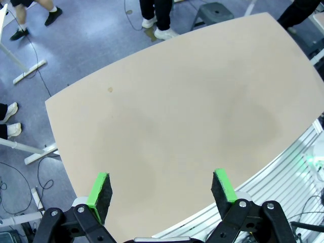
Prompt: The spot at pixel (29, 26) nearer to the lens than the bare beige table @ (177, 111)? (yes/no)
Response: No.

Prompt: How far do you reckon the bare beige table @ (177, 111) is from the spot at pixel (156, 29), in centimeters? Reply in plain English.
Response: The 3D distance between the bare beige table @ (177, 111) and the spot at pixel (156, 29) comes to 151.8 centimeters.

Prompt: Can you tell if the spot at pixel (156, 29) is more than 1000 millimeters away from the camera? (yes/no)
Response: Yes.

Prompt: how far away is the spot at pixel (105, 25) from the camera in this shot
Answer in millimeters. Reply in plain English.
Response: The distance between the lens and the spot at pixel (105, 25) is 1820 millimeters.

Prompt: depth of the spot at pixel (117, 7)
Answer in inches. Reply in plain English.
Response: In this image, the depth of the spot at pixel (117, 7) is roughly 75.1 inches.

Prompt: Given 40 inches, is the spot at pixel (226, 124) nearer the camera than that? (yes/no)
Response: Yes.

